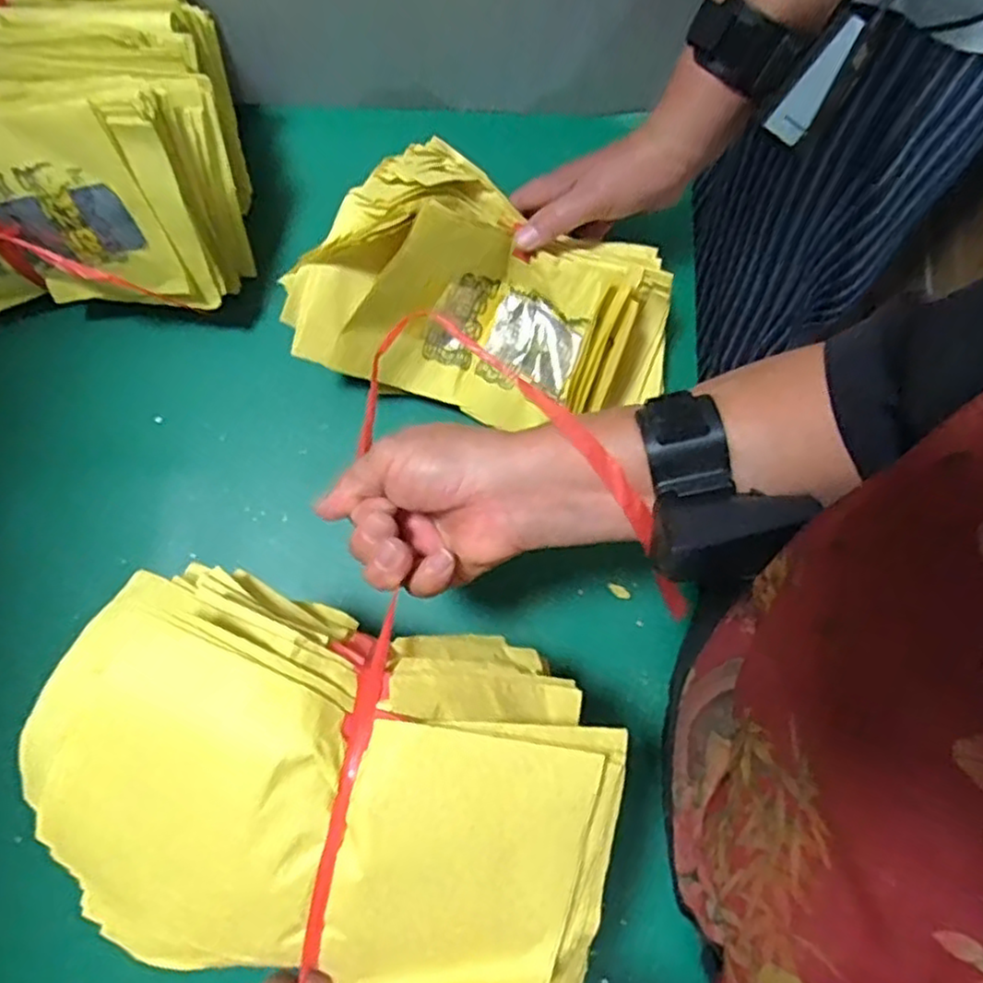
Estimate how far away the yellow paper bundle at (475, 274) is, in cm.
47.3
